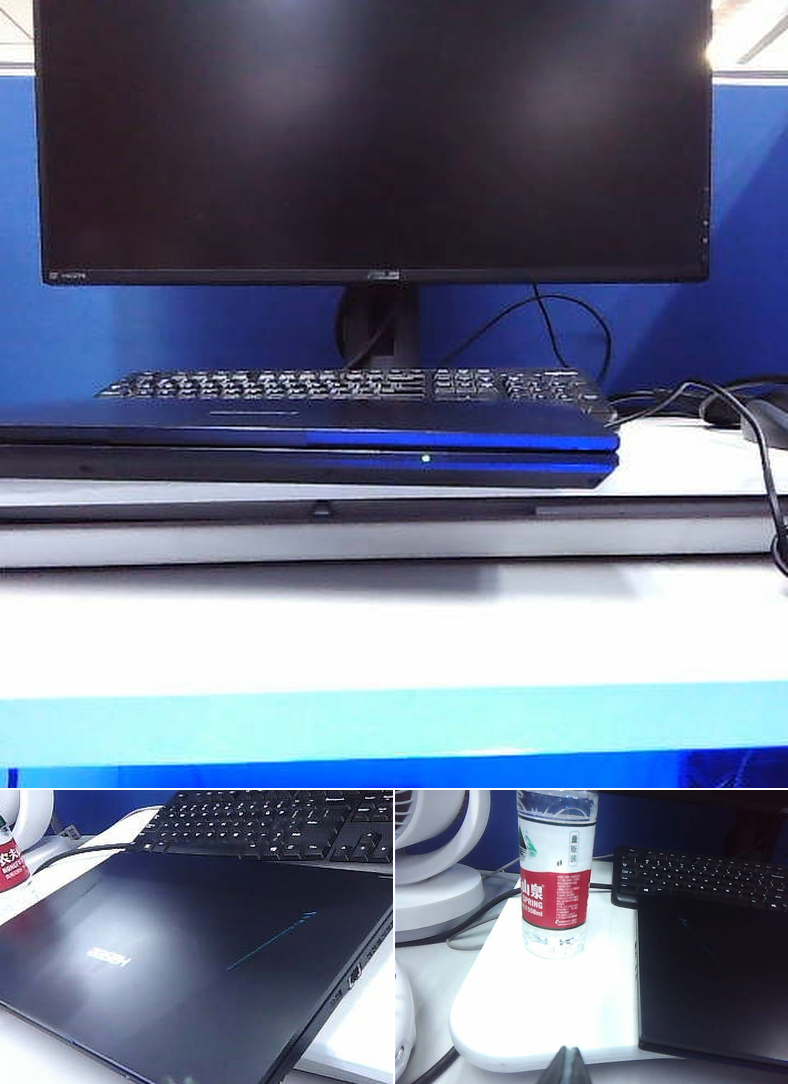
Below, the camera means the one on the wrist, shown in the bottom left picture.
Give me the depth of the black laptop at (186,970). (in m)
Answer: About 0.364 m
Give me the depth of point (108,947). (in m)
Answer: About 0.427 m
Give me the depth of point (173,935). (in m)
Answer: About 0.410 m
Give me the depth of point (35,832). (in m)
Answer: About 0.799 m
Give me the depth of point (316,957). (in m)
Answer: About 0.335 m
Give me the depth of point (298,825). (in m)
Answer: About 0.523 m
